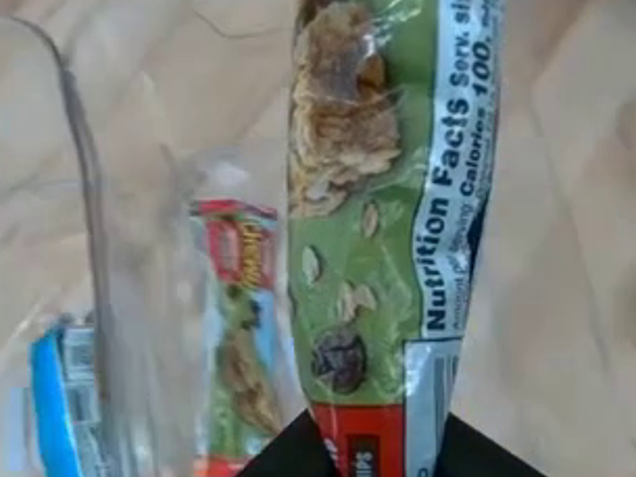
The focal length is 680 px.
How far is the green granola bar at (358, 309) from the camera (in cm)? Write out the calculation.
Real size ≈ 2.1 cm
Edges: (288, 308), (466, 313)
Size in pixels = √((466 − 288)² + (313 − 308)²) = 178 px
Depth = focal length × real size ÷ size in pixels = 680 × 2.1 ÷ 178 = 8.0 cm
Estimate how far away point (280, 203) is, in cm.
33.7
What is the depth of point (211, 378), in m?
0.281
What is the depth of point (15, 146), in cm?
35.0
